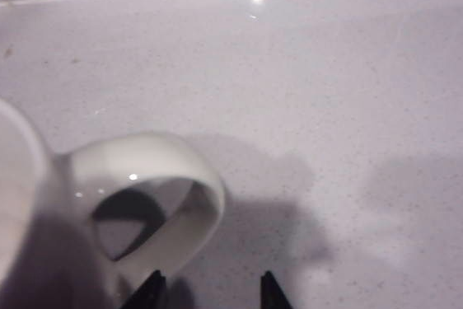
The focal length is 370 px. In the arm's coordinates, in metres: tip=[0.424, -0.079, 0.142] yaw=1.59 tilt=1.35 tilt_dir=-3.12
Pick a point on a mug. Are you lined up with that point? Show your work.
Mug: pixel (32, 224)
Going straight down, the gripper lands: below the image
Offset right in the image ≈ -0.032 m
Offset up in the image ≈ -0.003 m
Image right, in the arm's axes = (cos(yaw), sin(yaw)) = (cos(1.59), sin(1.59)) = (-0.019, 1.000)
Image up, in the arm's axes = (-sin(yaw), cos(yaw)) = (-1.000, -0.019)
Move = offset right × image right + offset up × image up = -0.032 × (-0.019, 1.000) + (-0.003) × (-1.000, -0.019) = (0.004, -0.032) m
Target = tip + move = (0.424, -0.079) + (0.004, -0.032) = (0.428, -0.111) m
Length of the move = √(0.004² + (-0.032)²) = 0.032 m
Lined up (within 0.02 m)? 0.032 ≥ 0.02, so no
